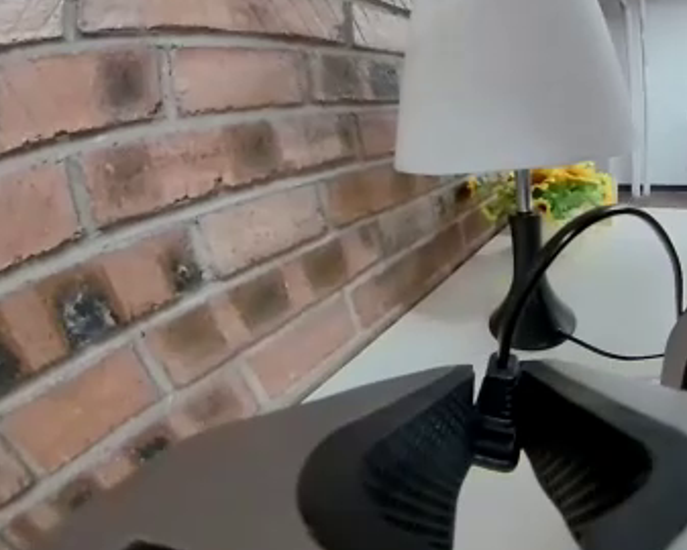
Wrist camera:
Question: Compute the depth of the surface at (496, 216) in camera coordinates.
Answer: 0.458m

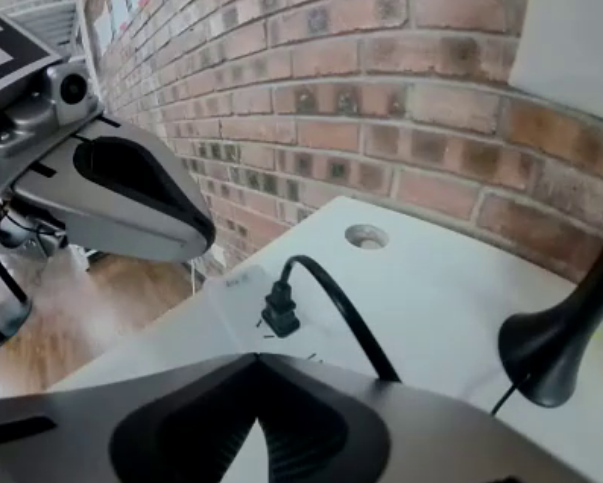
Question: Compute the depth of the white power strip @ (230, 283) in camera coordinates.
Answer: 0.194m

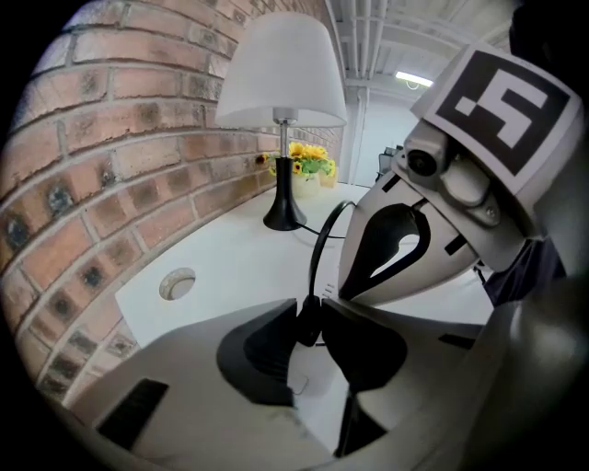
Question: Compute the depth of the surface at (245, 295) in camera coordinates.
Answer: 0.148m

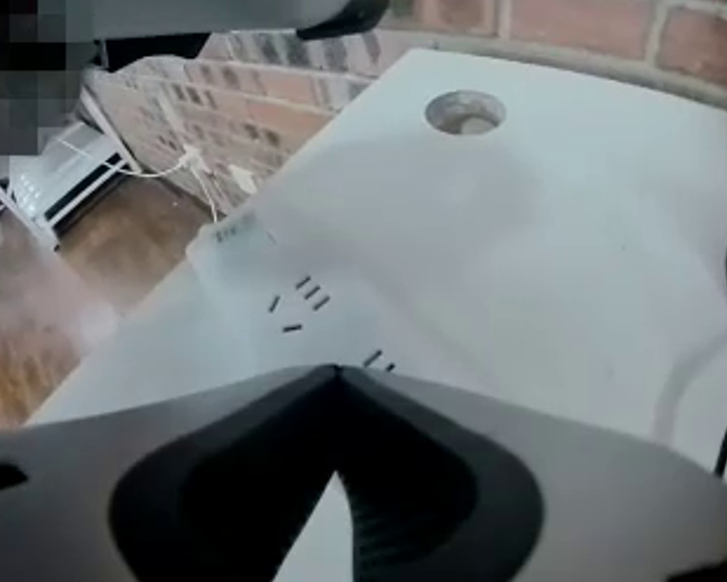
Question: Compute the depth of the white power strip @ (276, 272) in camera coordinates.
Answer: 0.149m

